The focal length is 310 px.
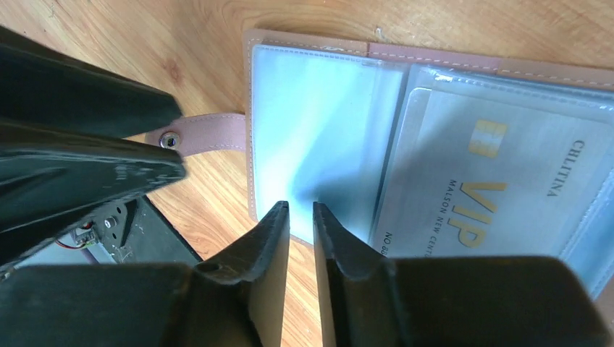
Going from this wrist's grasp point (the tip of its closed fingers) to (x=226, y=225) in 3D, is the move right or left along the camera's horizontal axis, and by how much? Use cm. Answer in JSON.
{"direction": "left", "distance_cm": 4.4}

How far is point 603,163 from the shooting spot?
8.3cm

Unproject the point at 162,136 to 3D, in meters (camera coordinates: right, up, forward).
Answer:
(-0.065, 0.016, 0.142)

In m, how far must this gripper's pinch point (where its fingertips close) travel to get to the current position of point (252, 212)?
0.042

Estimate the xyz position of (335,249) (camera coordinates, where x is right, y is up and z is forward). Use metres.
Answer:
(0.009, -0.022, 0.086)

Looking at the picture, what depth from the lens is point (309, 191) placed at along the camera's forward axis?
0.483ft

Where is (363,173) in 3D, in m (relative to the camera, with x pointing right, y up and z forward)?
(0.025, -0.001, 0.127)

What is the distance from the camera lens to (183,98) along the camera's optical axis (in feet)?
0.609

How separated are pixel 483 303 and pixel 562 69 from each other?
9.1cm

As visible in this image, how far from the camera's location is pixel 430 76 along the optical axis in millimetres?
102

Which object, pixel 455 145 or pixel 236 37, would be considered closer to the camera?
pixel 455 145

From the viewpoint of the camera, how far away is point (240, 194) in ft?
0.611

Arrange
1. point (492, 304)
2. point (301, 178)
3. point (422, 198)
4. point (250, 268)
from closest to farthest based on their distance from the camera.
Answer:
point (492, 304) < point (250, 268) < point (422, 198) < point (301, 178)

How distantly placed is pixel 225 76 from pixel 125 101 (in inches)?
2.31

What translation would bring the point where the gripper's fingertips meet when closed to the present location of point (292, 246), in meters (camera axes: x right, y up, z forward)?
(-0.001, -0.025, 0.027)

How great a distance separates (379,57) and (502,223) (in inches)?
2.83

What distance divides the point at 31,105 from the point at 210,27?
85 millimetres

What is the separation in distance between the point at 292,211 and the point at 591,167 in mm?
115

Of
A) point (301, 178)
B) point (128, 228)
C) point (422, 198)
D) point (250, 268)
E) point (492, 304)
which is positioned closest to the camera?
point (492, 304)

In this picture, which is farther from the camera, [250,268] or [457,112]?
[457,112]

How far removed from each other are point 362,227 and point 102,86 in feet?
0.375

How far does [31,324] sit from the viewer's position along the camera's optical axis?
3.0 centimetres

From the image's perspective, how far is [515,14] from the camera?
9.1 cm

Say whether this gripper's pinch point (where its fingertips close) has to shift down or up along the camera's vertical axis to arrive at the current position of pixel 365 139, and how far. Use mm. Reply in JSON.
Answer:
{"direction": "up", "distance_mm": 31}

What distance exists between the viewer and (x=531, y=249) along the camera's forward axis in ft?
0.323

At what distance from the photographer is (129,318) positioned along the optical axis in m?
0.031

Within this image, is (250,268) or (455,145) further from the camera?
(455,145)
